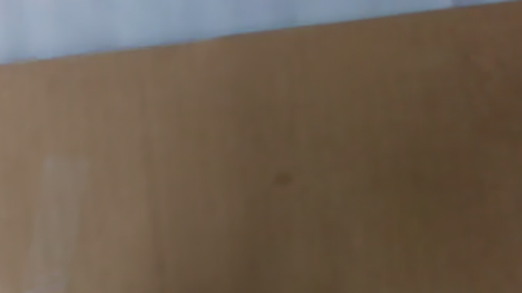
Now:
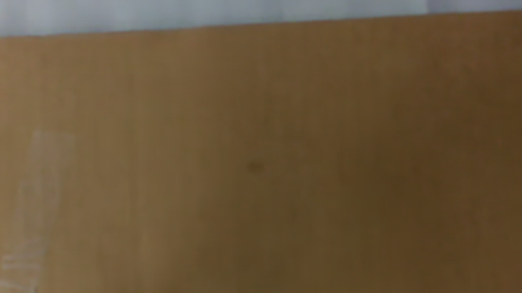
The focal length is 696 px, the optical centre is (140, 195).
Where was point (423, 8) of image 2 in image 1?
[448, 2]
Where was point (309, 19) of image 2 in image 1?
[327, 21]
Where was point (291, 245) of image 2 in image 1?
[325, 261]
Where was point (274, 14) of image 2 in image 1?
[289, 19]
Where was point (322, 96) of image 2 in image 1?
[346, 101]
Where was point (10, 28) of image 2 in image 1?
[14, 54]
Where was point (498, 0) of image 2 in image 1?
out of view
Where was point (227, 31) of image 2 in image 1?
[242, 40]
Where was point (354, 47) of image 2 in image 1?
[376, 47]
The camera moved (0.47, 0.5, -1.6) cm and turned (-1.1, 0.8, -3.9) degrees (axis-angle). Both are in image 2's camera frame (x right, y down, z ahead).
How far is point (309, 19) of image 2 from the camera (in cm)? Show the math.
Same point in image 1: (327, 21)
Lens distortion: small
Corrected for the turn = (327, 21) rotated by (1.1, -0.8, 3.9) degrees = (329, 20)
Parallax in x = 329 - 309 = 20 px
Pixels from centre = 329 - 140 = 189 px
Depth = (focal length × move right - pixels from centre × move ahead) / parallax = (696 × 0.47 - 189 × (-1.6)) / 20 = (327.12 - (-302.4)) / 20 = 629.52 / 20 = 31.5 cm
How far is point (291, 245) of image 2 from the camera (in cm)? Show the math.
Same point in image 1: (325, 261)
Lens distortion: small
Corrected for the turn = (325, 261) rotated by (1.1, -0.8, 3.9) degrees = (310, 259)
Parallax in x = 310 - 291 = 19 px
Pixels from centre = 310 - 140 = 170 px
Depth = (focal length × move right - pixels from centre × move ahead) / parallax = (696 × 0.47 - 170 × (-1.6)) / 19 = (327.12 - (-272)) / 19 = 599.12 / 19 = 31.5 cm
